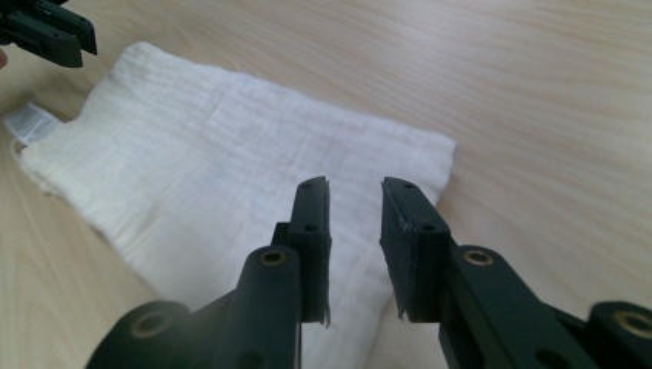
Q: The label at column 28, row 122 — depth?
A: approximately 29.0 centimeters
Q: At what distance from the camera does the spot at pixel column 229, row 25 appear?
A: approximately 31.0 centimeters
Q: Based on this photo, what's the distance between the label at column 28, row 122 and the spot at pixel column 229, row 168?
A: approximately 22.3 centimeters
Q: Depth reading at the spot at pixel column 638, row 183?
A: approximately 14.7 centimeters
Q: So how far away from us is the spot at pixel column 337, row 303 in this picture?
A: approximately 14.6 centimeters
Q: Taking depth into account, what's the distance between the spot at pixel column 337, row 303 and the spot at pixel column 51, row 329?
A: approximately 14.9 centimeters
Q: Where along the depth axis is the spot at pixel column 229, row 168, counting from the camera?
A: approximately 20.5 centimeters
